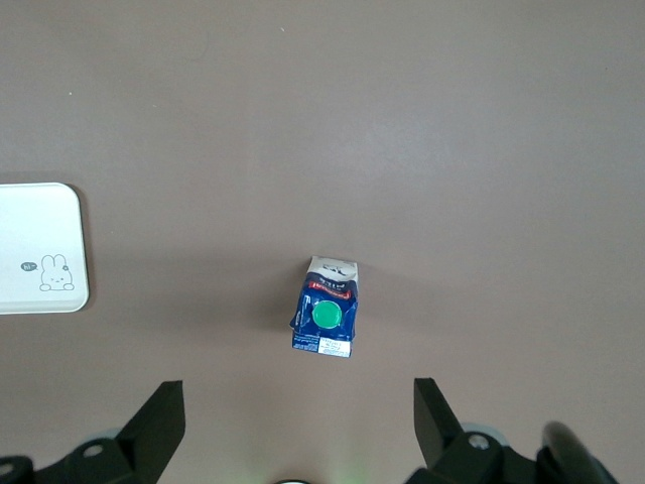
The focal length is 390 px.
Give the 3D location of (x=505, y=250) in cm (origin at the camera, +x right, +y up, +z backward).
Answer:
(30.2, -1.2, -64.9)

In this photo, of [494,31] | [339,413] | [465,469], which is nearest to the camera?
[465,469]

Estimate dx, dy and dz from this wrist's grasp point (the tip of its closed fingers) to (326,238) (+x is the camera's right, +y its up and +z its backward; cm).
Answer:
(1.3, 6.8, -48.9)

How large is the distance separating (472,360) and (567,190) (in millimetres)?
327

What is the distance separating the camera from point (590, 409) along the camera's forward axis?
68.3 cm

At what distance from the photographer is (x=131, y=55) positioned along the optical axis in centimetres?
62.1

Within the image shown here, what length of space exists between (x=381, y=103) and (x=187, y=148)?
0.323 meters

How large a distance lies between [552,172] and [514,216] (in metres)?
0.092

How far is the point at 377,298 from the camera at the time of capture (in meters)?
0.664

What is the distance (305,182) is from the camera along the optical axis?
641 millimetres

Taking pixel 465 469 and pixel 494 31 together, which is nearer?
pixel 465 469

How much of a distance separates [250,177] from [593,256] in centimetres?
58.6

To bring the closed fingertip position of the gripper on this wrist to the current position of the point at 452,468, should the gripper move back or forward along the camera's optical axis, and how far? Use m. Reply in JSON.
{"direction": "back", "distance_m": 0.070}

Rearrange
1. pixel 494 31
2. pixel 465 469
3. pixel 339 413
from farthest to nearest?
pixel 339 413 → pixel 494 31 → pixel 465 469

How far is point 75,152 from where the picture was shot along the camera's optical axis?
64.2 centimetres

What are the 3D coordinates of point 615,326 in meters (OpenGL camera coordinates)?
(0.498, -0.142, -0.662)

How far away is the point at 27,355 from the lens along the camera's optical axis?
69.1 centimetres

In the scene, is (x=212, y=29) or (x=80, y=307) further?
(x=80, y=307)

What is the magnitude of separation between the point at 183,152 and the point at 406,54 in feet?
1.283

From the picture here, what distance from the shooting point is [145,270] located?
2.183ft

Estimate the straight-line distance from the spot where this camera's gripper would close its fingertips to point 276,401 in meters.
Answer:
0.578

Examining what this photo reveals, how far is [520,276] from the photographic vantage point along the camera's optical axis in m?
0.654

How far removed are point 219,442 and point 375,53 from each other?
721mm

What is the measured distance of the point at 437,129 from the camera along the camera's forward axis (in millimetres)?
626

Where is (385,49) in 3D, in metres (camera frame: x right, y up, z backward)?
(0.096, 0.305, -0.612)

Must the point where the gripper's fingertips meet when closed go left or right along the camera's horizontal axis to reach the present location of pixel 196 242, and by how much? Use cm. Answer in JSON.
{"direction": "left", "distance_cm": 20.7}
